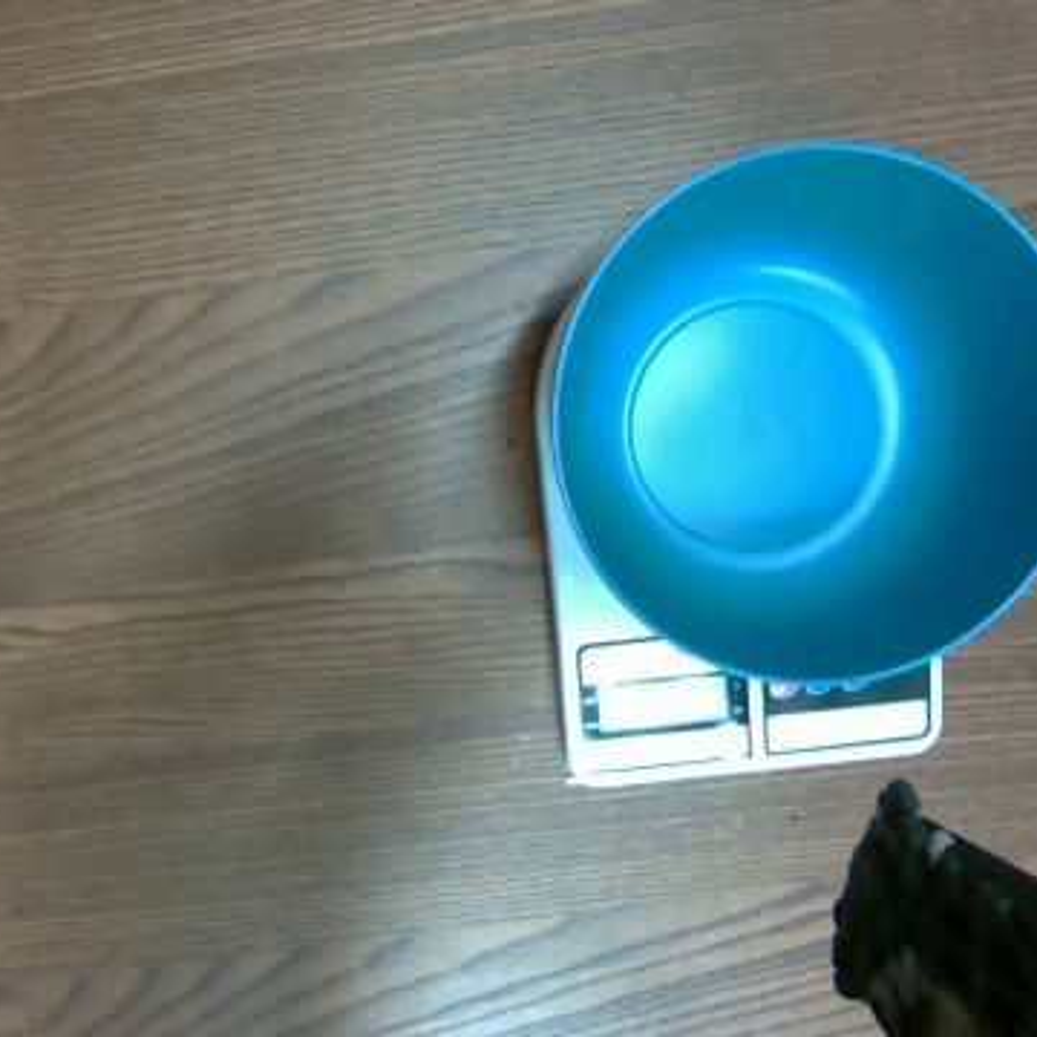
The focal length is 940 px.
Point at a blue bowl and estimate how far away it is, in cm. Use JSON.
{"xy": [828, 375], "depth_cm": 35.6}
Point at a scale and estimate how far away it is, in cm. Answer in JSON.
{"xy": [666, 721], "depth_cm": 38.0}
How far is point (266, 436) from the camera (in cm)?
39.1
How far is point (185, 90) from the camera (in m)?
0.385
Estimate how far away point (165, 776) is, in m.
0.399
